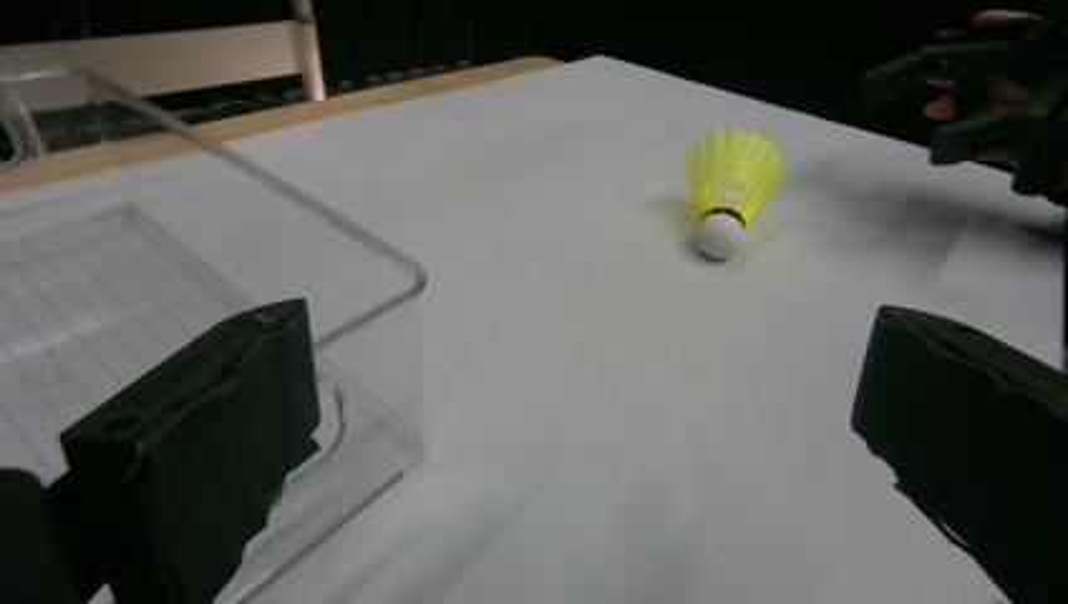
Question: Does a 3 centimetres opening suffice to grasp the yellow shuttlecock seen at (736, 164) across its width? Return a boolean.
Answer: False

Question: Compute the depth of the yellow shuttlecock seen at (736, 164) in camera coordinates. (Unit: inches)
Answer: Approximately 13.3 inches.

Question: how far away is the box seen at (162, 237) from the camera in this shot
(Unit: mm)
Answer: 294 millimetres from the camera.

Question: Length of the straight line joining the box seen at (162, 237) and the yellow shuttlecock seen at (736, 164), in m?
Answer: 0.334 metres

